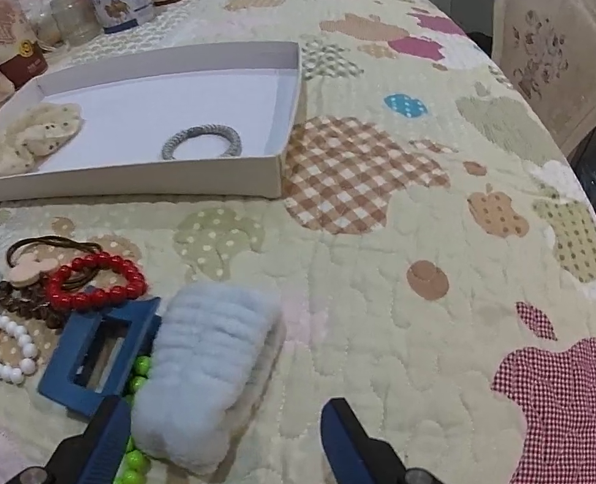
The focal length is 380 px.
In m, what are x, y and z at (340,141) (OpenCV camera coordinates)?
(0.035, -0.078, 0.284)

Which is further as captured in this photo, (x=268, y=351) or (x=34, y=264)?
(x=34, y=264)

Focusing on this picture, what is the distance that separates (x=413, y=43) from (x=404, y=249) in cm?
36.9

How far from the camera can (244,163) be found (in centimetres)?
22.2

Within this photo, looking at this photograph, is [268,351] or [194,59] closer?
[268,351]

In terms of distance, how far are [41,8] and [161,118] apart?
20.00 inches

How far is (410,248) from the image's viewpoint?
0.222m

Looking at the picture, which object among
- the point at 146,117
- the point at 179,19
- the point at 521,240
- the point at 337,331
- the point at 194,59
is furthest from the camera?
the point at 179,19

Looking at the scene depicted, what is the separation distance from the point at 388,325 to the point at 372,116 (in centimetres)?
19.7

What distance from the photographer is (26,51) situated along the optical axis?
425mm

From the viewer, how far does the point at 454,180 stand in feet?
0.865

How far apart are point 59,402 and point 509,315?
24.4 centimetres

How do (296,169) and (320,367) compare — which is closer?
(320,367)

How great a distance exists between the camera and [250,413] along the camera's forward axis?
0.157m

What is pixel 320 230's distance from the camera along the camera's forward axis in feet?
0.752

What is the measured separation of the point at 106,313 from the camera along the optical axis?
16.5cm

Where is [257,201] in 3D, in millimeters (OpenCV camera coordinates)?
(-26, -27, 244)

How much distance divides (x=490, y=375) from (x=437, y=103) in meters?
0.263

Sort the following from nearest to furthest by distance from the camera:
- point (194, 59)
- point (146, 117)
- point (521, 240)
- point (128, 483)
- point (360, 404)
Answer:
point (128, 483) → point (360, 404) → point (521, 240) → point (146, 117) → point (194, 59)

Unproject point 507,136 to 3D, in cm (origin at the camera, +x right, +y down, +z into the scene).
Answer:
(20.3, -10.6, 31.0)

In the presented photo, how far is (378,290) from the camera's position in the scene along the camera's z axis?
20.2 centimetres

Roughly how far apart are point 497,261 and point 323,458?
161 millimetres

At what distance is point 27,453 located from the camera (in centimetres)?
13.5
